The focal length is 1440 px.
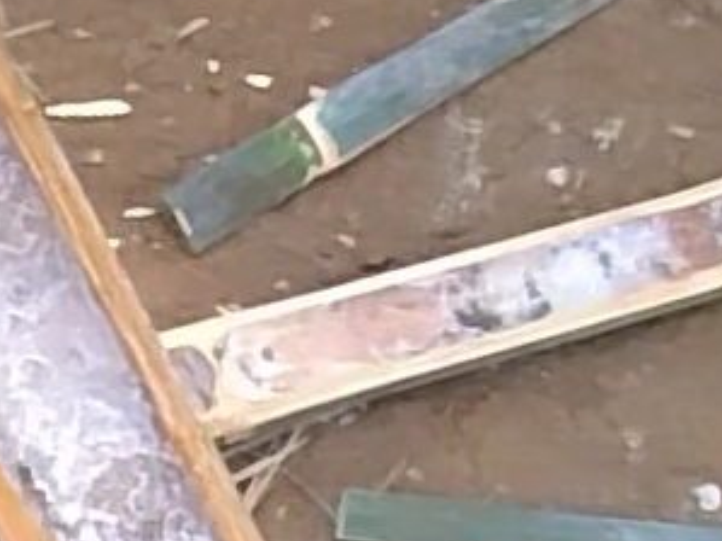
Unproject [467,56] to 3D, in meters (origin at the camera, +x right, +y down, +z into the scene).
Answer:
(0.069, -0.140, 0.948)

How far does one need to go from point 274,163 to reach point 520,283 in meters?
0.17

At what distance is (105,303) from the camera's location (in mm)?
386

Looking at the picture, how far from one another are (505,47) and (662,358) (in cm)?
26.5

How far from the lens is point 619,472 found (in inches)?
29.53

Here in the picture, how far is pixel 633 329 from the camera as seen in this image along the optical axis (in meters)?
0.80

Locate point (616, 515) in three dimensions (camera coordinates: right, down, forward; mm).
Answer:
(126, 121, 731)

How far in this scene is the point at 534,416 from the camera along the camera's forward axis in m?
0.77

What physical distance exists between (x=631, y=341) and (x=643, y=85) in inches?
9.09

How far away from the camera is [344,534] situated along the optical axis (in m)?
0.71

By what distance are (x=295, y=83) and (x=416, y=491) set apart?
1.095ft

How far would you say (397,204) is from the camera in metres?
0.88

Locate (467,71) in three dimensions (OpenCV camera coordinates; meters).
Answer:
(0.069, -0.130, 0.948)

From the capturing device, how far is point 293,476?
737 millimetres

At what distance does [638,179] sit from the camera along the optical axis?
891 mm

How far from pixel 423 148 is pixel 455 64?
7.1 centimetres

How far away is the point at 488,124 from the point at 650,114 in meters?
0.10

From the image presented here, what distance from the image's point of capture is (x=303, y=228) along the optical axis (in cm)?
86.0
